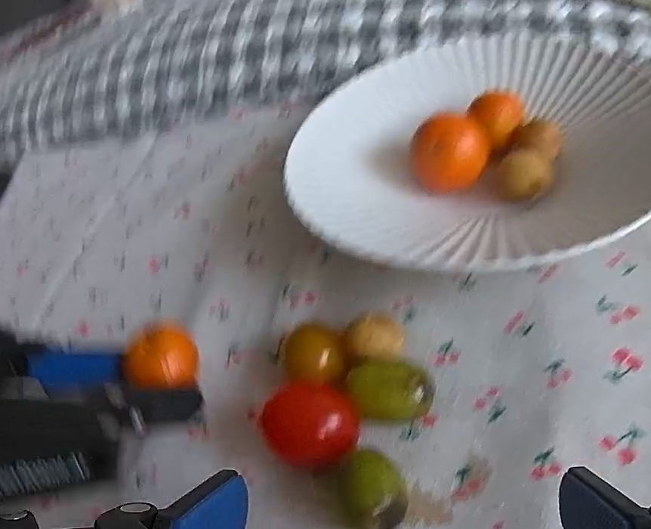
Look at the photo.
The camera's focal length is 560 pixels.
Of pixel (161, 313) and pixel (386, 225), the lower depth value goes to pixel (386, 225).
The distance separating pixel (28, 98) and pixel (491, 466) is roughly 598 mm.
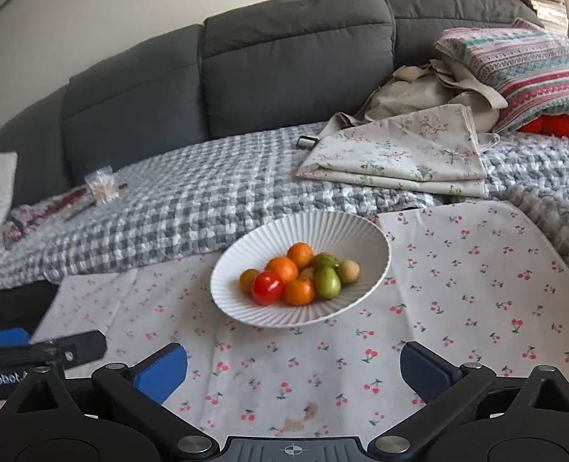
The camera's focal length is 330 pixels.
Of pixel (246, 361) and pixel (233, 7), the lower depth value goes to pixel (246, 361).
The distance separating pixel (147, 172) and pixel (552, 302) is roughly 930 mm.
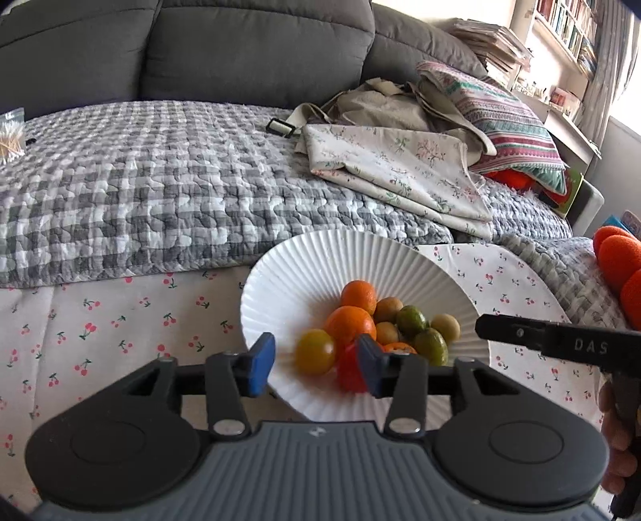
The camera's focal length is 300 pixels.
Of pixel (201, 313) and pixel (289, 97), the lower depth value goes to pixel (201, 313).
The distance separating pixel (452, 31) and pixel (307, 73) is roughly 847 mm.
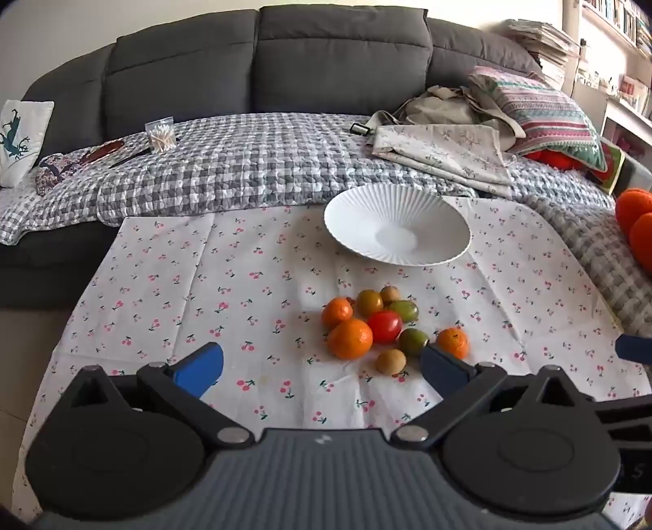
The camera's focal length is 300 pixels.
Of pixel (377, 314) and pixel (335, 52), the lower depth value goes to pixel (377, 314).
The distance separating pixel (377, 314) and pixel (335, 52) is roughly 891 mm.
